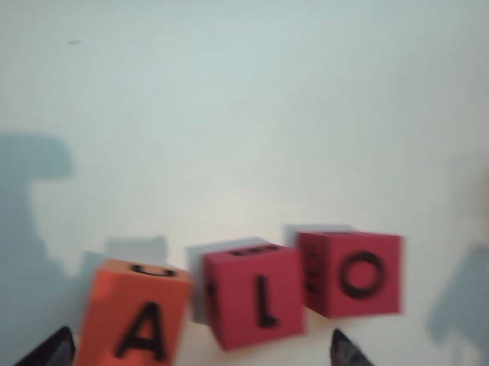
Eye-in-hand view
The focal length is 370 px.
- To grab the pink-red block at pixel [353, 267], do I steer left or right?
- Right
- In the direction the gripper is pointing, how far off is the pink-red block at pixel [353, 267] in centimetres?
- About 10.8 cm
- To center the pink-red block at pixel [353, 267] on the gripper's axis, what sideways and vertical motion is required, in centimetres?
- Right by 7.8 cm, down by 6.6 cm
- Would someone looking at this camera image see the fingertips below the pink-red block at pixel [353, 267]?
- Yes
